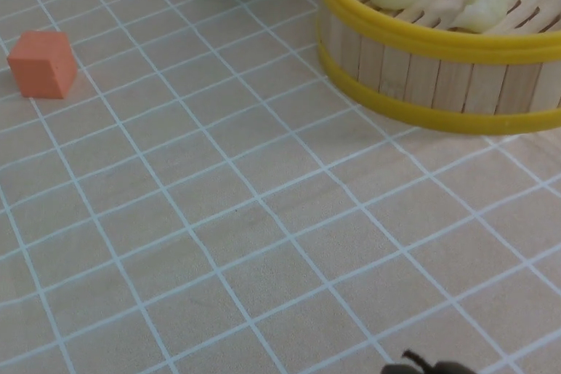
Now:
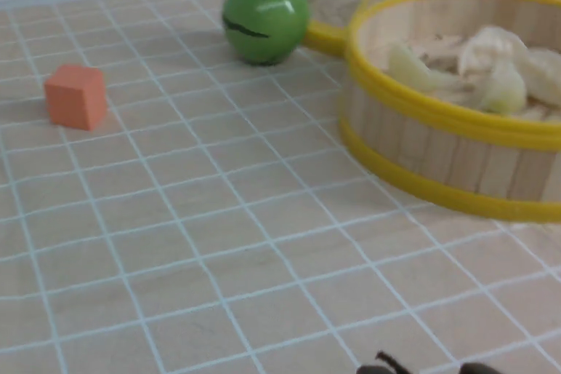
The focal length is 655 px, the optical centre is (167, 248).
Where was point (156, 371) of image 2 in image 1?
[161, 357]
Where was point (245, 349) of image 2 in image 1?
[244, 320]
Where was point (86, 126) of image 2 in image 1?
[59, 95]
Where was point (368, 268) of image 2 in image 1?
[359, 211]
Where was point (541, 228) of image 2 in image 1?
[534, 138]
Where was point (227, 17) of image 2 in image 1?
out of view
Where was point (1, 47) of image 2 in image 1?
out of view
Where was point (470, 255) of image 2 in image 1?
[463, 182]
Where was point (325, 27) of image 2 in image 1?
out of view
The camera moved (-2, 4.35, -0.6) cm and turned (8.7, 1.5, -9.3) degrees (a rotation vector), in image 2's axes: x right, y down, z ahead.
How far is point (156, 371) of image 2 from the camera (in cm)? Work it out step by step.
Match in image 1: (161, 357)
Lens distortion: small
With the camera's turn undone = (161, 357) rotated by (-8.7, -1.5, 9.3) degrees = (117, 458)
Shift in y = 458 - 371 = 87 px
Pixels from centre = 458 - 248 = 210 px
Depth = (focal length * move down - pixels from centre * move ahead) / shift = (655 * 4.35 - 210 * (-0.6)) / 87 = (2849.25 - (-126)) / 87 = 2975.25 / 87 = 34.2 cm
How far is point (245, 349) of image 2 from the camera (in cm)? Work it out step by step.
Match in image 1: (244, 320)
Lens distortion: small
With the camera's turn undone = (244, 320) rotated by (-8.7, -1.5, 9.3) degrees = (208, 433)
Shift in y = 433 - 349 = 84 px
Pixels from centre = 433 - 248 = 185 px
Depth = (focal length * move down - pixels from centre * move ahead) / shift = (655 * 4.35 - 185 * (-0.6)) / 84 = (2849.25 - (-111)) / 84 = 2960.25 / 84 = 35.2 cm
